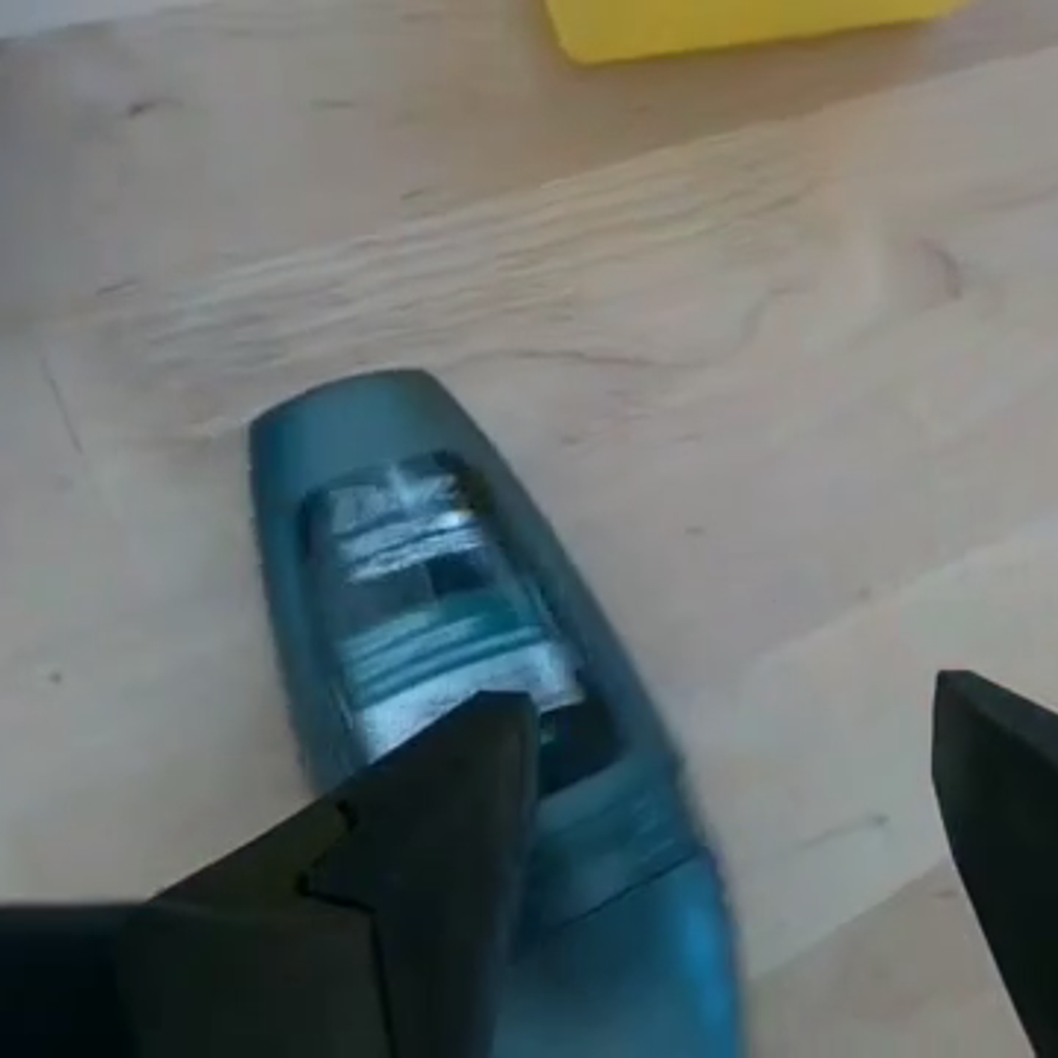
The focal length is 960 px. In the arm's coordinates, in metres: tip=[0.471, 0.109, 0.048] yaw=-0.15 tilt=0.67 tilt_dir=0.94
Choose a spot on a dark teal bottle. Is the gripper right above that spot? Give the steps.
Dark teal bottle: at (448, 633)
Going straight down, the gripper lands at: (663, 714)
Offset right in the picture ~ -0.030 m
Offset up in the picture ~ 0.010 m
Picture right, in the arm's axes = (cos(yaw), sin(yaw)) = (cos(-0.15), sin(-0.15)) = (0.989, -0.149)
Picture up, in the arm's axes = (-sin(yaw), cos(yaw)) = (0.149, 0.989)
Move = offset right * picture right + offset up * picture up = -0.030 * (0.989, -0.149) + 0.010 * (0.149, 0.989) = (-0.028, 0.014) m
Target = tip + move = (0.471, 0.109) + (-0.028, 0.014) = (0.443, 0.123) m
Distance to move = sqrt((-0.028)**2 + 0.014**2) = 0.031 m
Lined up (within 0.02 m)? 0.031 >= 0.02, so no
